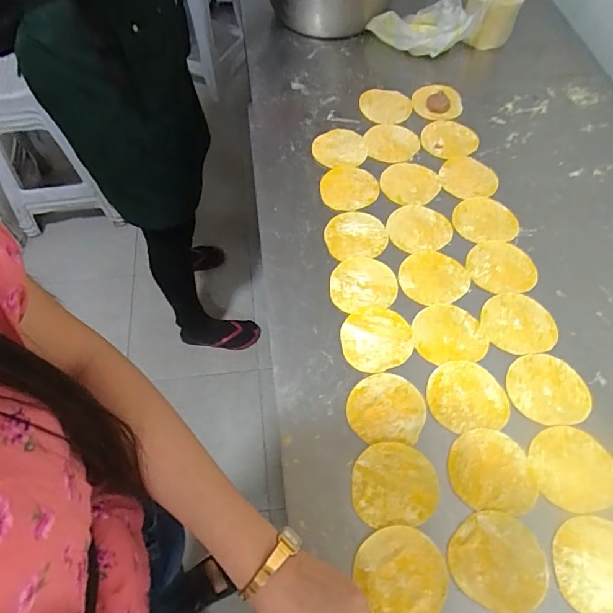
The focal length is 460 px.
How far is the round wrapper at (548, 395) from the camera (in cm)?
49.7
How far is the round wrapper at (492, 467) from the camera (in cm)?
45.5
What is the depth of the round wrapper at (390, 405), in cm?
48.9
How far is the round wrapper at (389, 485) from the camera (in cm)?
45.1
